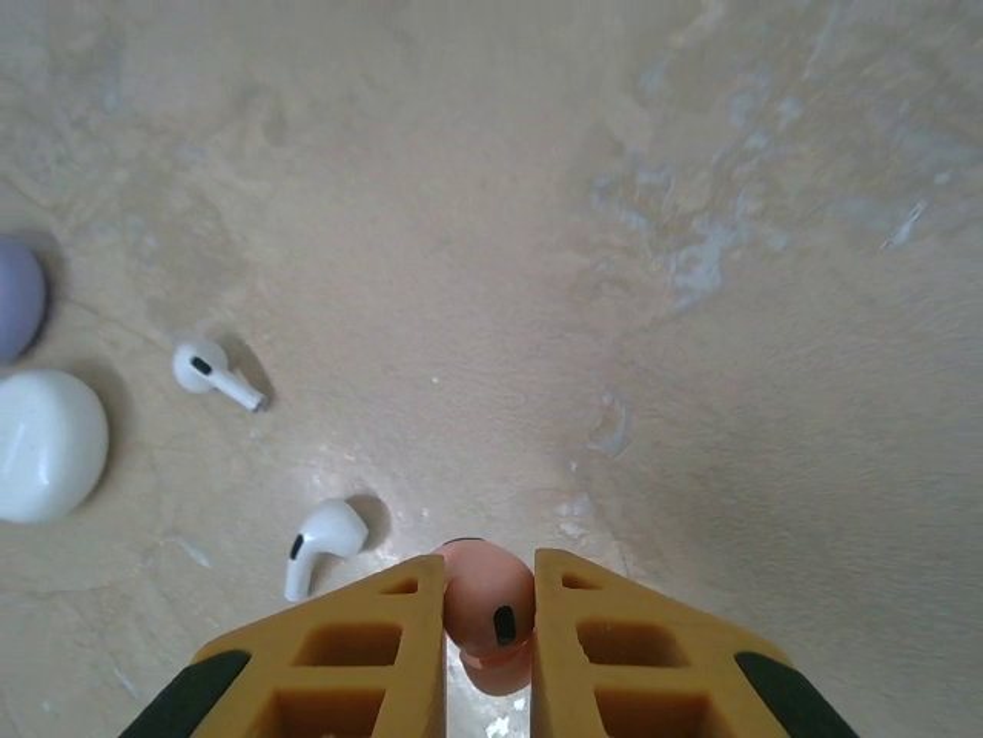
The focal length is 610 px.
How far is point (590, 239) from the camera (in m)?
0.155
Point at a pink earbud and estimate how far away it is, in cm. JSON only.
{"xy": [489, 595], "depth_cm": 8.4}
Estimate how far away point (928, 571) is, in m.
0.122
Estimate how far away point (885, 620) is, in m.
0.123
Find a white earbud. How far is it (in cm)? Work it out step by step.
Pixel: (332, 529)
Edge pixels: (285, 574), (356, 512)
Size in pixels = √((356 - 285)² + (574 - 512)²) = 94 px
Actual size ≈ 2.6 cm
Distance from the camera = focal length · actual size / size in pixels = 610 · 2.6 / 94 = 16.9 cm
